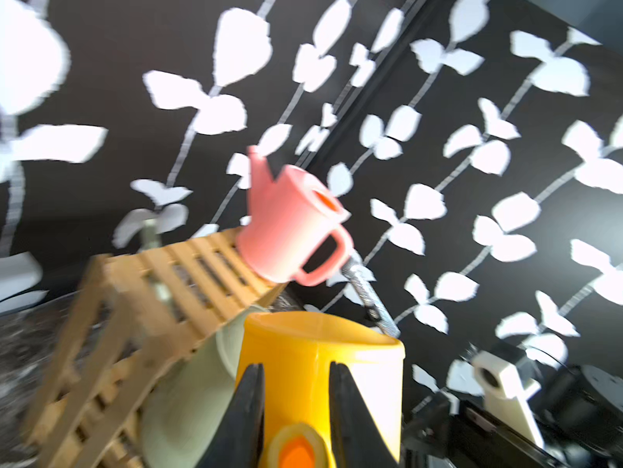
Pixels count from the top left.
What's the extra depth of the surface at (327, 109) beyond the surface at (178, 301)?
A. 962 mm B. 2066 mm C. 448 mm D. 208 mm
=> C
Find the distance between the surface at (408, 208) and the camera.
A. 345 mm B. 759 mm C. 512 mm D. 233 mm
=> B
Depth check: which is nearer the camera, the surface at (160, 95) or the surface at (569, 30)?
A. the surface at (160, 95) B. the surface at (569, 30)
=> A
